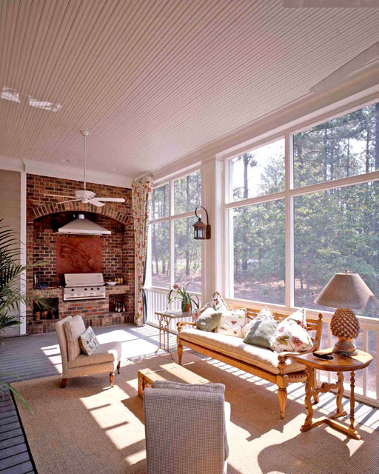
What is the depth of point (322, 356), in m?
2.820
